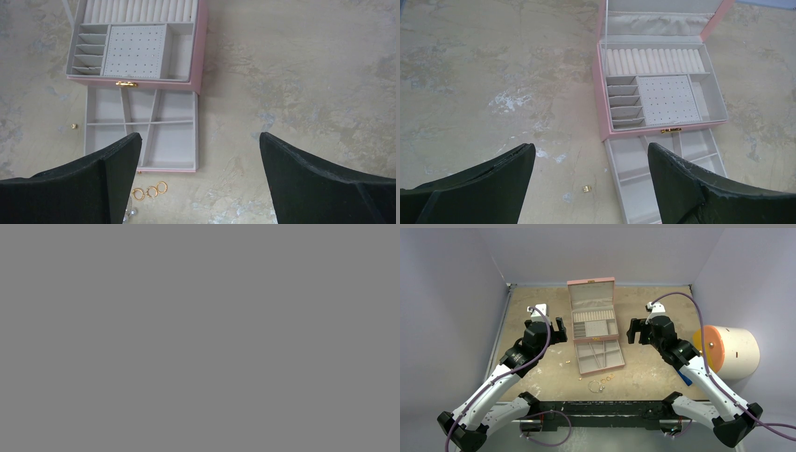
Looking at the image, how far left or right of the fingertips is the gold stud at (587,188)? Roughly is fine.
left 2 centimeters

